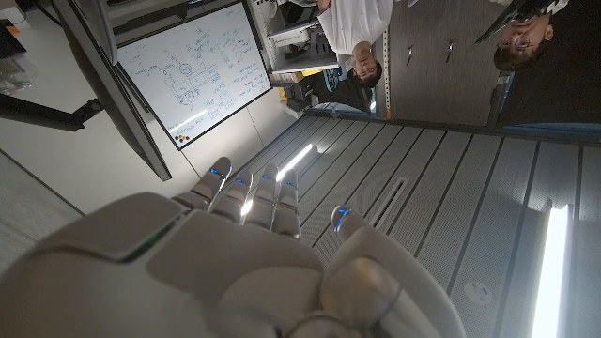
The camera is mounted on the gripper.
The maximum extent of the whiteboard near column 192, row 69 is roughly 1.10 m.
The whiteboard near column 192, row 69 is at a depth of 1.72 m.
